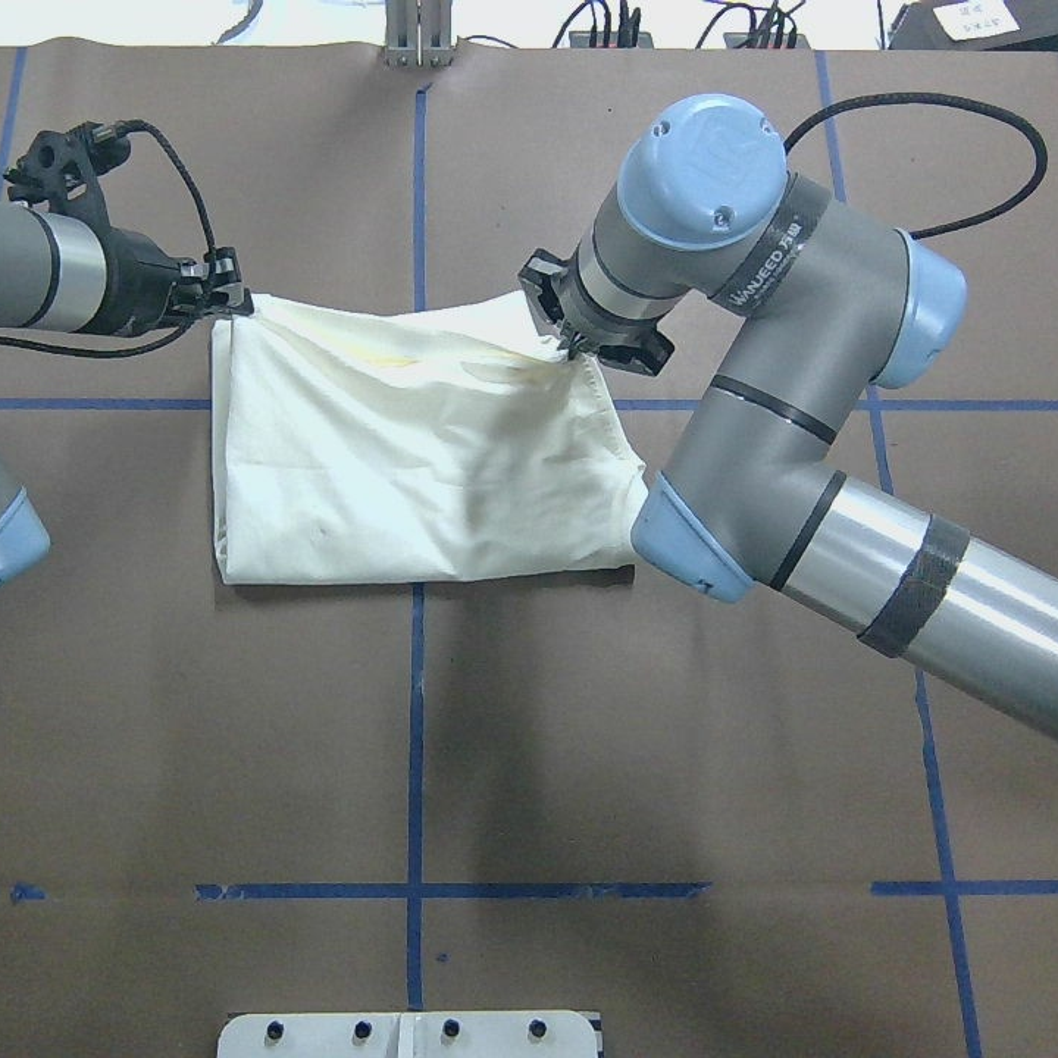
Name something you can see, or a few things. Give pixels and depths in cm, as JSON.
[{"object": "aluminium frame post", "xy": [418, 33], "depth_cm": 99.2}, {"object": "black power adapter box", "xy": [919, 25], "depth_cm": 112.0}]
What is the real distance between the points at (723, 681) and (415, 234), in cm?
49.2
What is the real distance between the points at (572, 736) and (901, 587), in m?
0.33
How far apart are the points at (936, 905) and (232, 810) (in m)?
0.53
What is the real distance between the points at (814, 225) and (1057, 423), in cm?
50.8
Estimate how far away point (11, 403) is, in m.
0.89
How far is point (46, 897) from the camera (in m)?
0.75
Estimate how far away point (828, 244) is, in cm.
53.2
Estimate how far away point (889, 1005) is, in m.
0.73
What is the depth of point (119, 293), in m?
0.68
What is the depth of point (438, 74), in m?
1.02
